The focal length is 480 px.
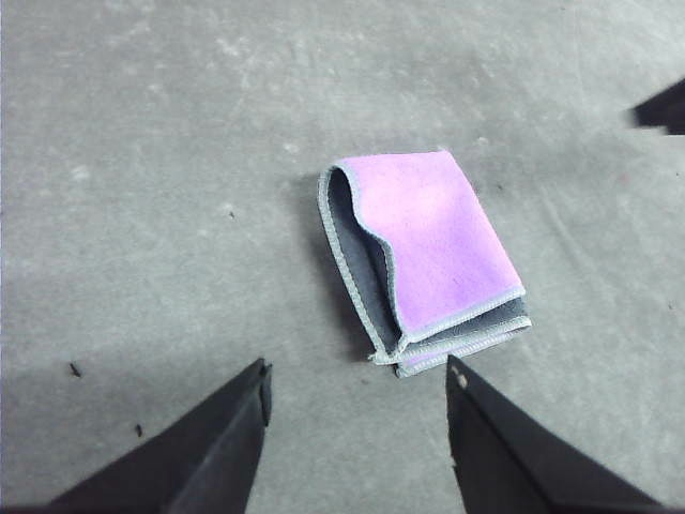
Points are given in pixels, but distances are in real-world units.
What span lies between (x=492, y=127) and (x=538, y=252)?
123mm

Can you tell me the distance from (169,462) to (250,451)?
31 mm

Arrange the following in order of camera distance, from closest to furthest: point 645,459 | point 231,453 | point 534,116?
1. point 231,453
2. point 645,459
3. point 534,116

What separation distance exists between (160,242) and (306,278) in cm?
8.2

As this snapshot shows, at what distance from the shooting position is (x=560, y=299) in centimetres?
35.7

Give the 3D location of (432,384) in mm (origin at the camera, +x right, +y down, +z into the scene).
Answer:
(45, 75, 283)

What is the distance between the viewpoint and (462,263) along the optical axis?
11.75 inches

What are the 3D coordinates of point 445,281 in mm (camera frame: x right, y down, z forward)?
(53, 15, 288)

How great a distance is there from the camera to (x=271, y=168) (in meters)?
0.313

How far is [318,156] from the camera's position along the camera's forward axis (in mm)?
334

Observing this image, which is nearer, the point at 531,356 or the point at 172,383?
the point at 172,383

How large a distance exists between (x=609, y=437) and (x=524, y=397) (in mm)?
65

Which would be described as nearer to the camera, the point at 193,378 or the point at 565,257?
the point at 193,378

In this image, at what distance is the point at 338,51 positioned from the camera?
395mm

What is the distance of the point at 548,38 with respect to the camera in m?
0.547

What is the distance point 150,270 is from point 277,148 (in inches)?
4.70

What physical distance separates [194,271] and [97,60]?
155mm

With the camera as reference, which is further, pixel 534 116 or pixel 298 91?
pixel 534 116

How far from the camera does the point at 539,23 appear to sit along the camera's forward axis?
1.823 ft

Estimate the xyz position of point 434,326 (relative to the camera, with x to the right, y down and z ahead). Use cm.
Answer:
(4.3, 3.9, 27.2)

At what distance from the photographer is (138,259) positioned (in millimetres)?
253

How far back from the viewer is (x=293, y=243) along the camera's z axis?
29.3cm

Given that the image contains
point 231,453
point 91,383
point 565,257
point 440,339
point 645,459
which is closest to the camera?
point 231,453
